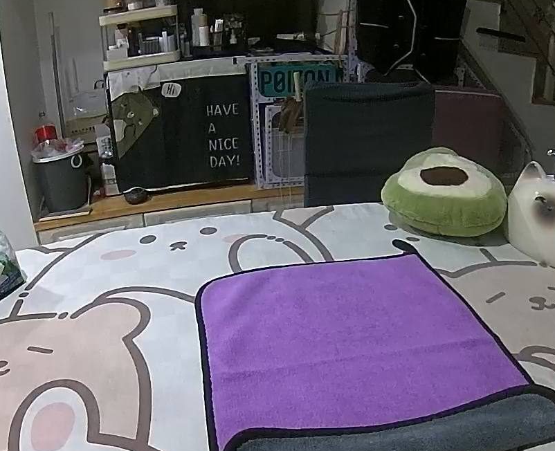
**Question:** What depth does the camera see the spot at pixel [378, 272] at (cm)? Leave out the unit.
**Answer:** 61

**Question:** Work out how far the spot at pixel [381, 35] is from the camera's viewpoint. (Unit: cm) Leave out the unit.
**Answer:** 208

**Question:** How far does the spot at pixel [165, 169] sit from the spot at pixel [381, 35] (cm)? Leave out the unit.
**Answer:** 110

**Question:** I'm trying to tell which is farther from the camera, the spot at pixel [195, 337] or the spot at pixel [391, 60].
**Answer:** spot at pixel [391, 60]

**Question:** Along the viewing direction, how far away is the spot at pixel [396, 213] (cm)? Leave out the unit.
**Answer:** 71

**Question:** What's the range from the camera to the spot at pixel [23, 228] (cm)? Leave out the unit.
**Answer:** 217

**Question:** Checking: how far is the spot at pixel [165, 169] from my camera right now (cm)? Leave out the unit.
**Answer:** 230

